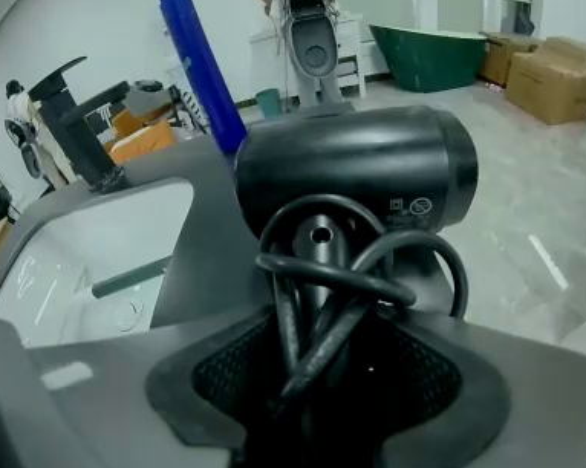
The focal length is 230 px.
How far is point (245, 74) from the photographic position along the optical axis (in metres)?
2.270

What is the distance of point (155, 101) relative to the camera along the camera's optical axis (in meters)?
1.682

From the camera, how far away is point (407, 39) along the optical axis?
1.443 meters

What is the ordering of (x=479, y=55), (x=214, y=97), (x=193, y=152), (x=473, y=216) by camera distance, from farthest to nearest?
1. (x=479, y=55)
2. (x=473, y=216)
3. (x=193, y=152)
4. (x=214, y=97)

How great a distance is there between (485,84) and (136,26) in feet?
13.245

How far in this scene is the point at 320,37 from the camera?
128.9 cm

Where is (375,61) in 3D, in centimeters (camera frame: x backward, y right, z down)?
(-211.4, 92.9, -198.8)

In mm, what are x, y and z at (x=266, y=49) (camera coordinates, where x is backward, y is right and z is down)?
(-1780, -299, -1719)

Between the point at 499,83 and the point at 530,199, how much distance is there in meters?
1.792

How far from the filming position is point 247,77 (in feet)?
7.540

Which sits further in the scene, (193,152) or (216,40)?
(216,40)

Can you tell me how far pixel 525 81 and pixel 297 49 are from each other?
2.026 metres

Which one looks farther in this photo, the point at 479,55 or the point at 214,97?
the point at 479,55

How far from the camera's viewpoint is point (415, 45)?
1459 millimetres

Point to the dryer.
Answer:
(357, 167)

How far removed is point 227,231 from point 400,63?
249.9cm

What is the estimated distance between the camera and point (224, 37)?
6.361ft

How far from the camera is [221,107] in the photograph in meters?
0.231
